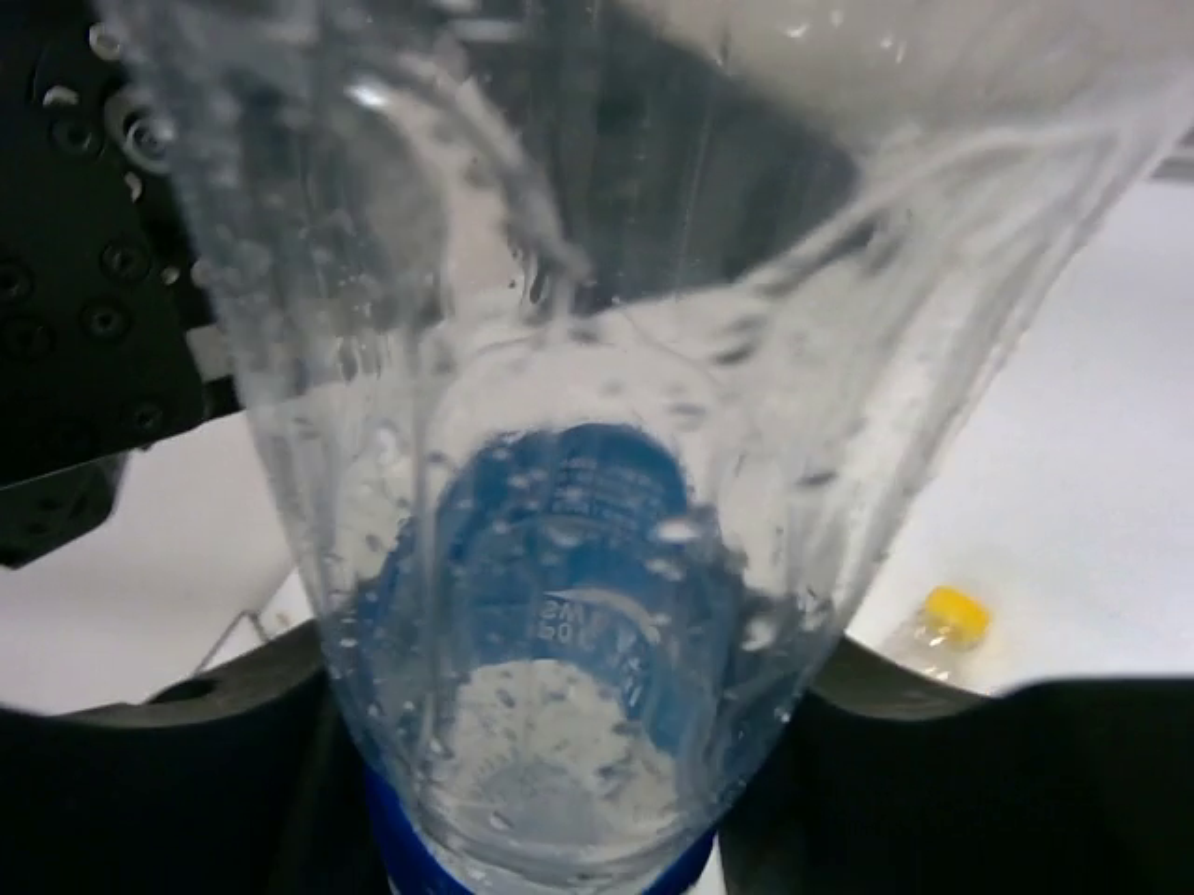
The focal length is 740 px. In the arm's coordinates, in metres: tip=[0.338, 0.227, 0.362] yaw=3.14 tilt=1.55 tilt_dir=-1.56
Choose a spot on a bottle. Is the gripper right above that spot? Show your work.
Bottle: at (930, 644)
Spot straight below the gripper: (934, 832)
Error right in the image ≈ 0.027 m
Error up in the image ≈ 0.086 m
Image right, in the arm's axes = (cos(yaw), sin(yaw)) = (cos(3.14), sin(3.14)) = (-1.000, 0.002)
Image up, in the arm's axes = (-sin(yaw), cos(yaw)) = (-0.002, -1.000)
Move = error right × image right + error up × image up = 0.027 × (-1.000, 0.002) + 0.086 × (-0.002, -1.000) = (-0.027, -0.086) m
Target = tip + move = (0.338, 0.227) + (-0.027, -0.086) = (0.311, 0.141) m
Length of the move = √((-0.027)² + (-0.086)²) = 0.090 m
Lined up (within 0.02 m)? 0.090 ≥ 0.02, so no
